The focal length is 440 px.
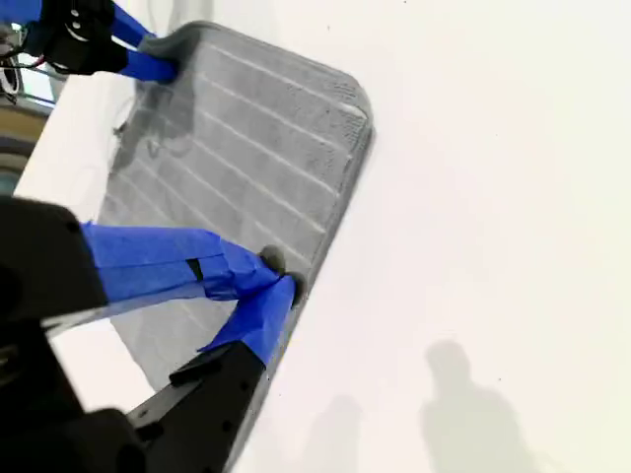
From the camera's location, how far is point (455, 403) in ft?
0.73

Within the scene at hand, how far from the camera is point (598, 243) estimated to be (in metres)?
0.19

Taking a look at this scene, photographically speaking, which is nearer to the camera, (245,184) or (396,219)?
(396,219)

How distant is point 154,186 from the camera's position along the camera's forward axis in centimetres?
43.3

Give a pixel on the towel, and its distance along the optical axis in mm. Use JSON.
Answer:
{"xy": [237, 148], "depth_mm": 355}

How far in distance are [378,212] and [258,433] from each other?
175mm

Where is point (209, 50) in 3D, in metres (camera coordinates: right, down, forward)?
(-0.098, -0.165, 0.398)

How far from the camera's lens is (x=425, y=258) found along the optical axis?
241 millimetres

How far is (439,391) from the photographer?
22.8 centimetres

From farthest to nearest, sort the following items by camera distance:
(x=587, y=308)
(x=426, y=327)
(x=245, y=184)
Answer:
(x=245, y=184) > (x=426, y=327) > (x=587, y=308)

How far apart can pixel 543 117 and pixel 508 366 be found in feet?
0.38

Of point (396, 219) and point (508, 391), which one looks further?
point (396, 219)

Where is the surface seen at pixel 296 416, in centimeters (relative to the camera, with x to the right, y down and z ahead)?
(-1.5, 11.7, 29.0)

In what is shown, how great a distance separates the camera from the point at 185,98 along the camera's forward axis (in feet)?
1.35

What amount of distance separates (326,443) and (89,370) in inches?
13.65

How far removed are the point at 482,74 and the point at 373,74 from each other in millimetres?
72

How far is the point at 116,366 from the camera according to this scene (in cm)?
45.4

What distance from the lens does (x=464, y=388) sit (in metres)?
0.22
